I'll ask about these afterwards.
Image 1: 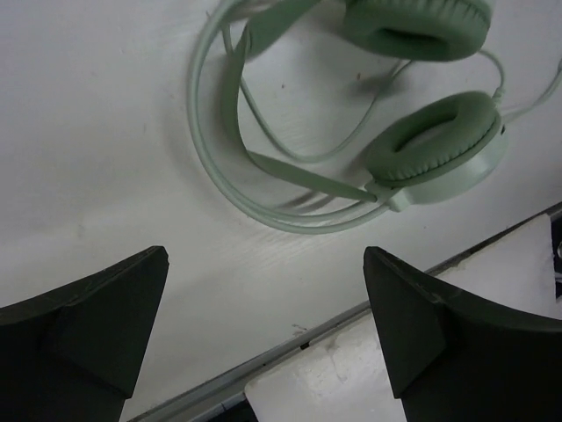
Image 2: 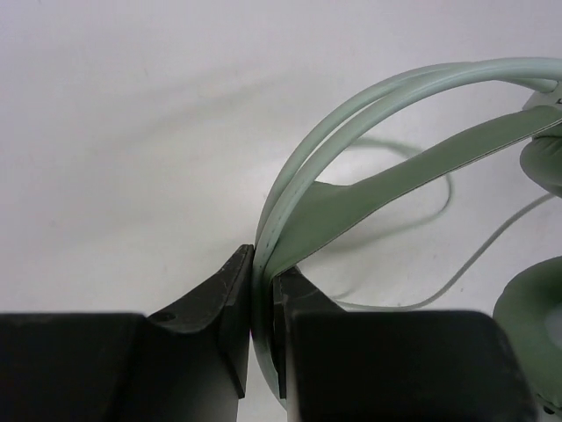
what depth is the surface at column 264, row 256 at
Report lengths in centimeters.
11.3 cm
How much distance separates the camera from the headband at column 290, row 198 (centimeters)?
11.5 cm
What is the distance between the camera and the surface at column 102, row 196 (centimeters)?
35.4 cm
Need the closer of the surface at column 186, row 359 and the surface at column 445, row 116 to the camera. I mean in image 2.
The surface at column 186, row 359
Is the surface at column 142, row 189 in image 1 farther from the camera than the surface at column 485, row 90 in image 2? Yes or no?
No
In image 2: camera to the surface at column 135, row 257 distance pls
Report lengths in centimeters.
35.2 cm
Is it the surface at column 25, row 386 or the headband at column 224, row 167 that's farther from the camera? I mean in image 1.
The headband at column 224, row 167
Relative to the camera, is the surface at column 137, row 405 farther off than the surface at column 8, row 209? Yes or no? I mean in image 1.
Yes
